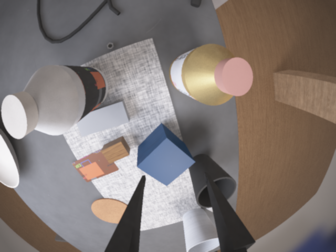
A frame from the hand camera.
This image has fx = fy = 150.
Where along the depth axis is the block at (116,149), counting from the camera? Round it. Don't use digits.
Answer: twenty-two centimetres
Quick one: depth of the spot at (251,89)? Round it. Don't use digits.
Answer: one hundred nine centimetres
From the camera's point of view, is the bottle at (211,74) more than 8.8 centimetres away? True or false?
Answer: true
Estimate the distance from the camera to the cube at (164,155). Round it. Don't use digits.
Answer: nineteen centimetres
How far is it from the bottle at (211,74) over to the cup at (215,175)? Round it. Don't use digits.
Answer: fifteen centimetres
